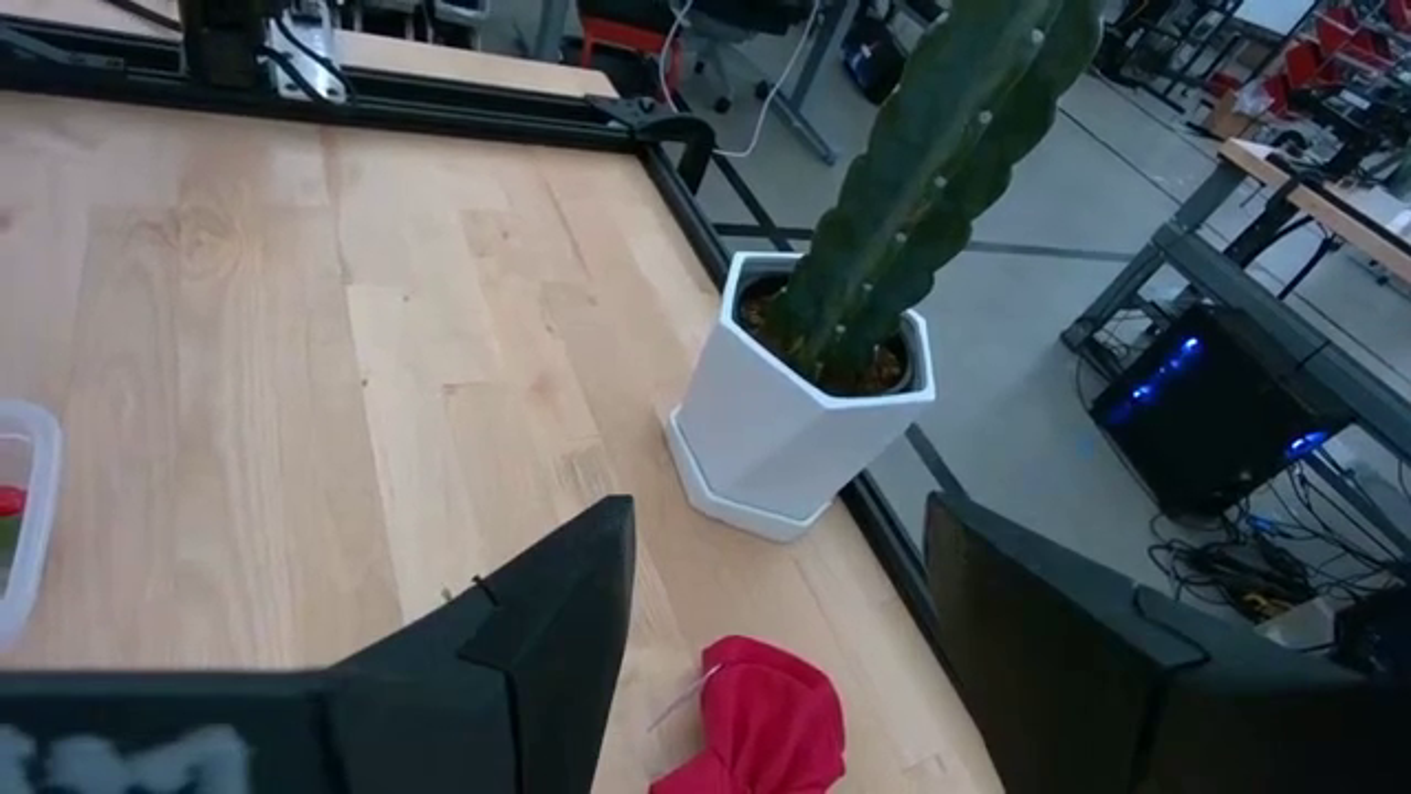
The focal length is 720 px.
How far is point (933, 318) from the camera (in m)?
2.540
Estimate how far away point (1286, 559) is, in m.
2.051
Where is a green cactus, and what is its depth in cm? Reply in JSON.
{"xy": [1002, 56], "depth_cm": 29.2}
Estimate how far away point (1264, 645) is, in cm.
6.1
